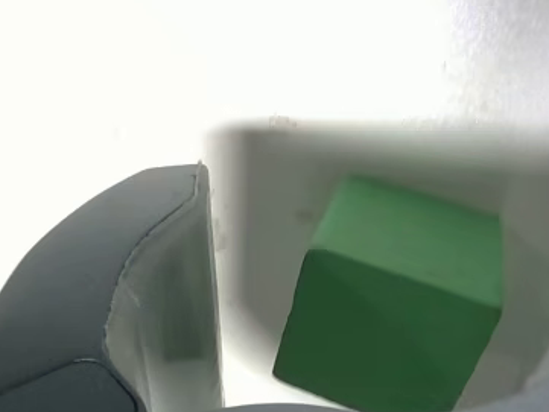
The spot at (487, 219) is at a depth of 15.1 centimetres.
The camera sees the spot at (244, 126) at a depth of 16.1 centimetres.
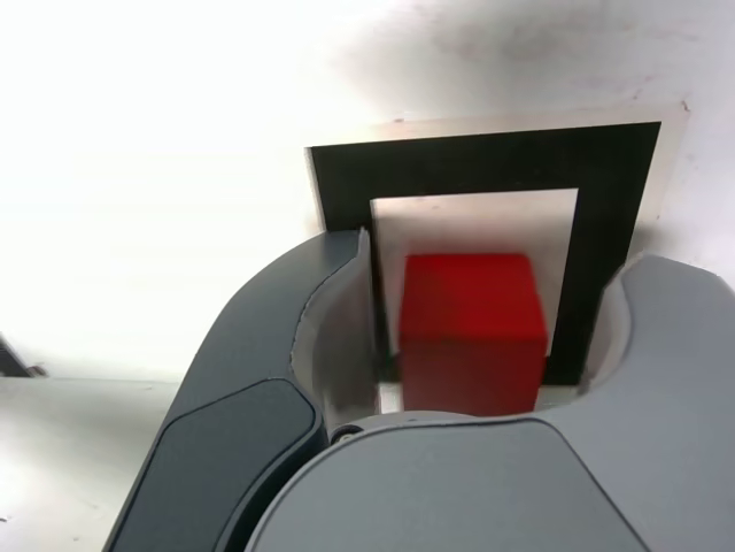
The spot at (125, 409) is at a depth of 23.7 centimetres.
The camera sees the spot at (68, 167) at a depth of 15.1 centimetres.
